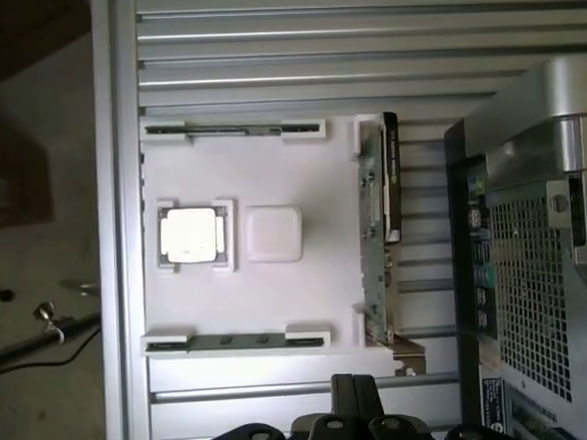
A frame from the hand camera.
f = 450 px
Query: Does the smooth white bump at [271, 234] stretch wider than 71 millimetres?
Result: Nope
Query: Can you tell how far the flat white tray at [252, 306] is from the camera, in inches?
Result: Around 14.4 inches
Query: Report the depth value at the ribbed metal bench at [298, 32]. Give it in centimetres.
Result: Around 38.7 centimetres
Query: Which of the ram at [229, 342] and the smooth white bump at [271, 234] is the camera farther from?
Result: The ram
